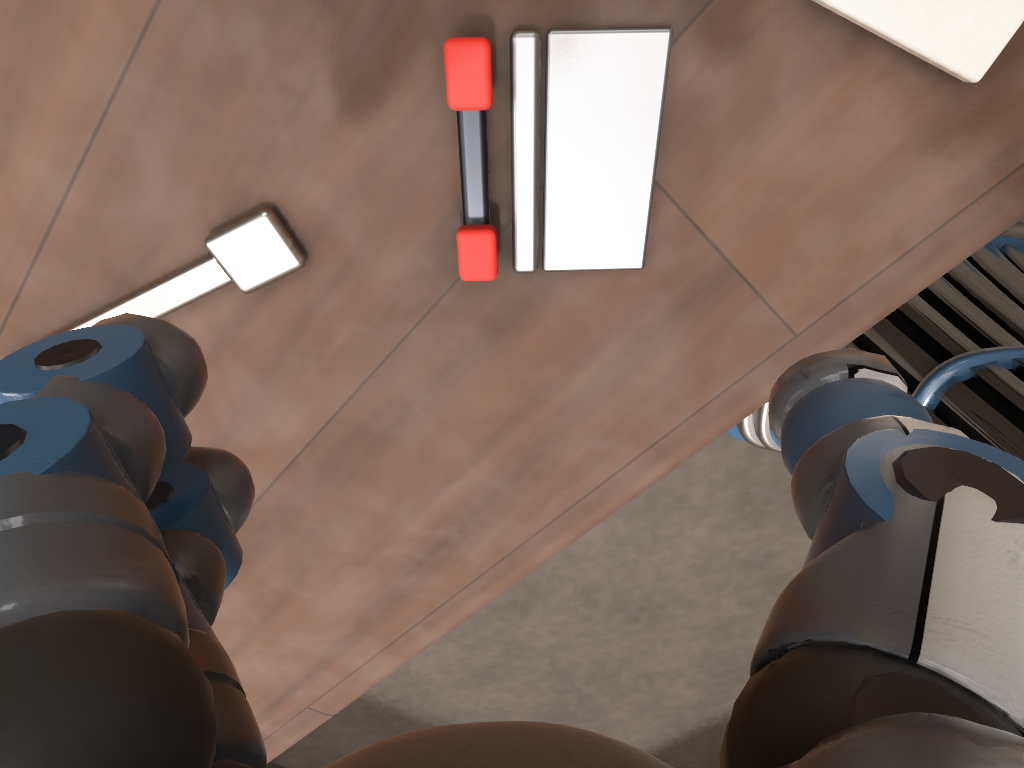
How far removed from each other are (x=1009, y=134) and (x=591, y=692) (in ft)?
6.857

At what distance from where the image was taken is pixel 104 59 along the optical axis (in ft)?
0.648

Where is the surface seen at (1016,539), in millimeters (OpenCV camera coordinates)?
(58, 18, 64)

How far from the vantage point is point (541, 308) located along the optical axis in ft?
0.837

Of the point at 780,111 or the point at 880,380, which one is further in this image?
the point at 780,111

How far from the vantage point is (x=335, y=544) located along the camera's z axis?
1.106ft

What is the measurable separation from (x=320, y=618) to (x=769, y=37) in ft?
1.321

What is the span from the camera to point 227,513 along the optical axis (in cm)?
11.2

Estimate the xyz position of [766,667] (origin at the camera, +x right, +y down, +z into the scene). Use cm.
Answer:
(2.9, 3.2, 6.3)

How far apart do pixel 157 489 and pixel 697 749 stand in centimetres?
265.7

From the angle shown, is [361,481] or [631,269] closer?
[631,269]

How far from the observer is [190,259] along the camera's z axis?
238 millimetres

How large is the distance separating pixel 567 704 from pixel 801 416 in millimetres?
2208

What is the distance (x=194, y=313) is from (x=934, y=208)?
327 mm

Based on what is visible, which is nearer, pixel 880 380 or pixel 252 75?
pixel 880 380

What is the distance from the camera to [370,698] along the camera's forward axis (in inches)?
75.70

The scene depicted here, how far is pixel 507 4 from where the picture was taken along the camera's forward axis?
0.629 ft

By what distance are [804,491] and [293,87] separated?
8.40 inches

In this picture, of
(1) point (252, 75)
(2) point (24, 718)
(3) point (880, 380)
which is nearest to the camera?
(2) point (24, 718)

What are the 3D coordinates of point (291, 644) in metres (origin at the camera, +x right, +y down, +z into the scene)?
(-0.156, 0.185, 0.392)

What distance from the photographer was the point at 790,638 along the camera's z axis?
0.061 meters

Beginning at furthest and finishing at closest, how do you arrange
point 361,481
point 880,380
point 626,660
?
point 626,660 → point 361,481 → point 880,380

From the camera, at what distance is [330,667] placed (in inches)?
16.08
